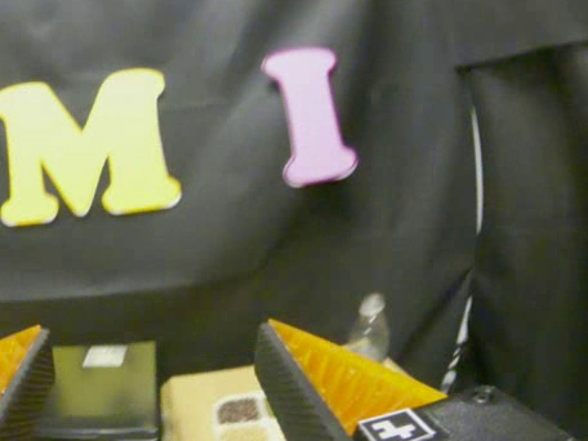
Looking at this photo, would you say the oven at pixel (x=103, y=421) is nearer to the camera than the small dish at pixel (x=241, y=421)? yes
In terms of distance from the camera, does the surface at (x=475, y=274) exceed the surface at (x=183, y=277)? yes
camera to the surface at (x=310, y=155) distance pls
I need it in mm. roughly 817 mm
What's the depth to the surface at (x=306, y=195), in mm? roughly 835 mm
